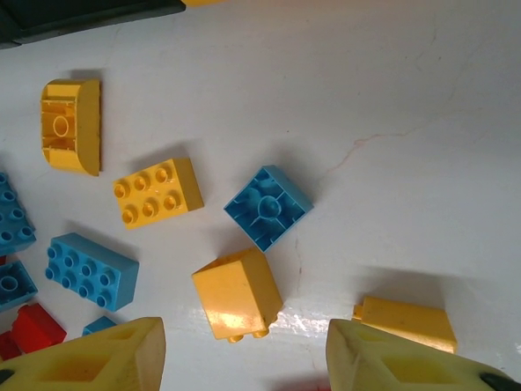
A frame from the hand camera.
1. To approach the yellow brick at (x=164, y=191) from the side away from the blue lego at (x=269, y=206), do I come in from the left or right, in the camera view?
left
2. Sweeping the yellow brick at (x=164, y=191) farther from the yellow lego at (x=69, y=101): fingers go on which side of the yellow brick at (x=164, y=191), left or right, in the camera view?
left
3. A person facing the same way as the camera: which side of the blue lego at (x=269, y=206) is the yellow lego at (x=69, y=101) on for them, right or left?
left
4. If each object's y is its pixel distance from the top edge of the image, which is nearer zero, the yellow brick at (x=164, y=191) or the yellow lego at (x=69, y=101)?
the yellow lego
